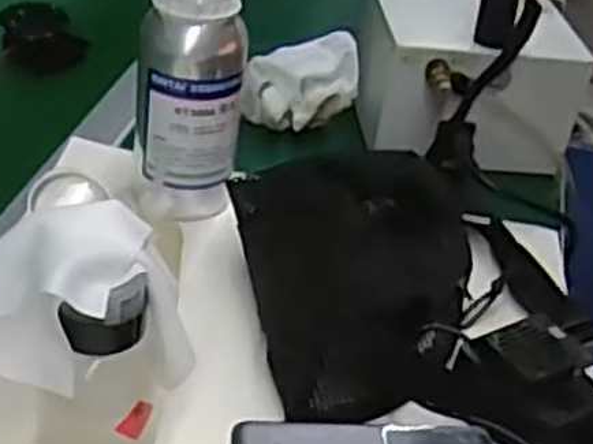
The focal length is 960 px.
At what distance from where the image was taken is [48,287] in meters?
0.412

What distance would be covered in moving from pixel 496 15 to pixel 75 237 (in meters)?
0.422

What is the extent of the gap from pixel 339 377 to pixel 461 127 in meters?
0.285

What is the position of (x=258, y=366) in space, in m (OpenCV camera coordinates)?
(-0.022, 0.086, 0.562)

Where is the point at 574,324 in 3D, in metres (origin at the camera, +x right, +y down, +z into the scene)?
(0.171, 0.064, 0.599)

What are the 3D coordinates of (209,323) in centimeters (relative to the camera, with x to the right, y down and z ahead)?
(-5.5, 6.4, 59.8)

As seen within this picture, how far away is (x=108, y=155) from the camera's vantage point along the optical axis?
720mm

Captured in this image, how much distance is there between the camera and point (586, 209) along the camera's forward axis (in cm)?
123.0

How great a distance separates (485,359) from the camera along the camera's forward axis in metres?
0.551

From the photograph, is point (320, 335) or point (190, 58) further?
point (190, 58)

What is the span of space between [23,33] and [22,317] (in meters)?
0.505

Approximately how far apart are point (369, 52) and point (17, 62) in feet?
1.008

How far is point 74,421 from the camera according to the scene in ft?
1.559

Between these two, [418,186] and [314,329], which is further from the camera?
[418,186]

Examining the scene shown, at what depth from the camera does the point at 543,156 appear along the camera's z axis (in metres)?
0.795

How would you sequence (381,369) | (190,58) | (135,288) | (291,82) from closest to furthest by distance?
(135,288)
(381,369)
(190,58)
(291,82)

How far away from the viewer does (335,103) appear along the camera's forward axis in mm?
808

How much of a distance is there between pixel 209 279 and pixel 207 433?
14.4 centimetres

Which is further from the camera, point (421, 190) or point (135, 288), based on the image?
point (421, 190)

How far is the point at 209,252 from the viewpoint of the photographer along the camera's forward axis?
0.657 meters

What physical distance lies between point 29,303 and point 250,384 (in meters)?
0.165

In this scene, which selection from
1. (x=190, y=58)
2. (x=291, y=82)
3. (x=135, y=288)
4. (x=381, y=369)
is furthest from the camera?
(x=291, y=82)

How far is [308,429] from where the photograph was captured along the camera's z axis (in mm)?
463
